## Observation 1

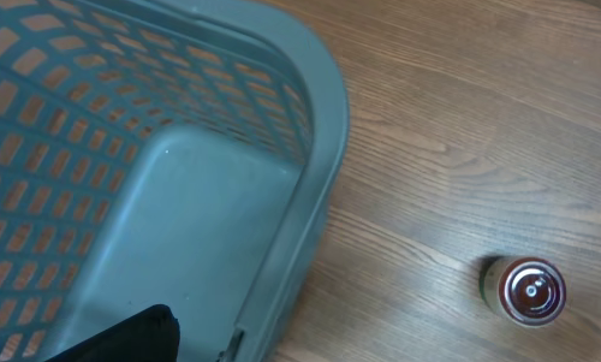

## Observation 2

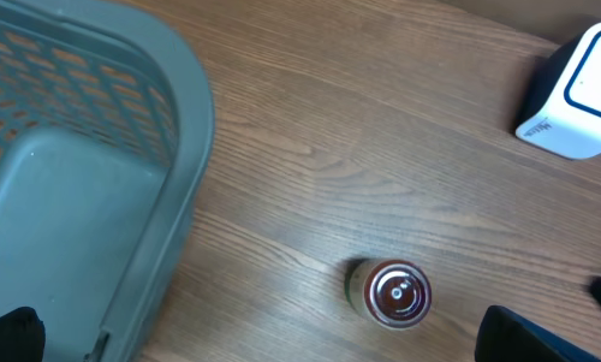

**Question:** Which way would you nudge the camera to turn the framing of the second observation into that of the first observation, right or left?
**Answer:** left

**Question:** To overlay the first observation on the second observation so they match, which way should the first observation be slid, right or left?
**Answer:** left

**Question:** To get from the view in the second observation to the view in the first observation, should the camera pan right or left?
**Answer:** left

